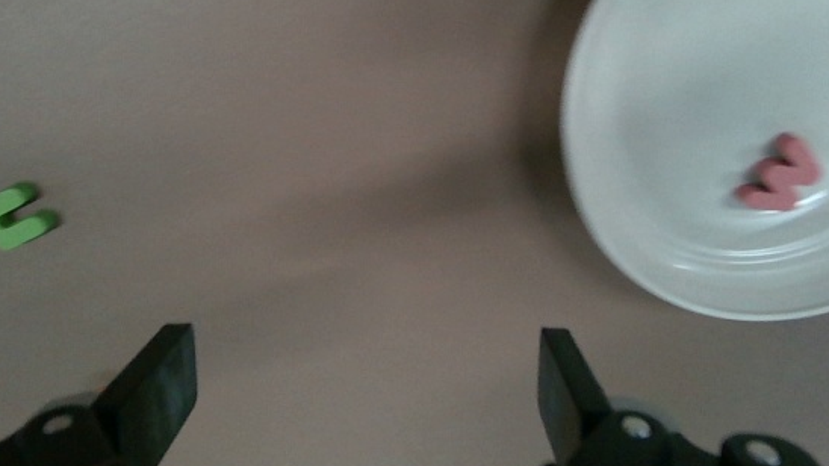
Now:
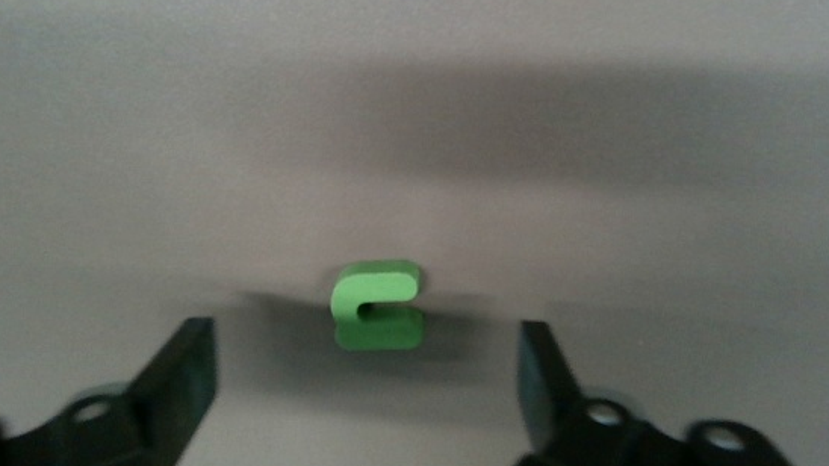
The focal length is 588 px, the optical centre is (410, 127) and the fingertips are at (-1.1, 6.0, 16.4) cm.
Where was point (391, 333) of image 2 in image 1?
[24, 230]
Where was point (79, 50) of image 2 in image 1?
out of view
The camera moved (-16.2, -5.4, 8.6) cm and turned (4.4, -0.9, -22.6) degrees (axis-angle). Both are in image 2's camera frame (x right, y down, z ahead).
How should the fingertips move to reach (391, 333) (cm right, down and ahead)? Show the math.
Same point in image 1: (24, 230)
Lens distortion: small
Without the rotation = (24, 230) rotated by (-4.4, 0.9, 22.6) degrees = (16, 120)
Disparity in x = 16 - 391 = -375 px
Pixels from centre = 16 - 410 = -394 px
Depth = (focal length · move right - pixels from centre · move ahead) / disparity = (588 · (-16.2) - (-394) · 8.6) / (-375) = (-9525.6 - (-3388.4)) / (-375) = -6137.2 / (-375) = 16.4 cm
Right of the camera = (x - centre x) · depth / focal length = (391 - 410) · 16.4 / 588 = -0.5 cm
Down from the camera = (y - centre y) · depth / focal length = (333 - 127) · 16.4 / 588 = 5.7 cm
Offset = (right, down, depth) - fingertips = (-0.5, 5.7, 16.4) - (-1.1, 6.0, 16.4) = (0.6, -0.3, 0.0) cm
Would the fingertips close on that exact spot? yes
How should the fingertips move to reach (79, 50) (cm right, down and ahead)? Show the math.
Same point in image 1: out of view, so can't triangulate
Estimated depth ≈ 15.7 cm
Right of the camera = (x - centre x) · depth / focal length = (79 - 410) · 15.7 / 588 = -8.8 cm
Down from the camera = (y - centre y) · depth / focal length = (50 - 127) · 15.7 / 588 = -2.1 cm
Offset = (right, down, depth) - fingertips = (-8.8, -2.1, 15.7) - (-1.1, 6.0, 16.4) = (-7.7, -8.1, -0.7) cm
Would the fingertips close on that exact spot? no
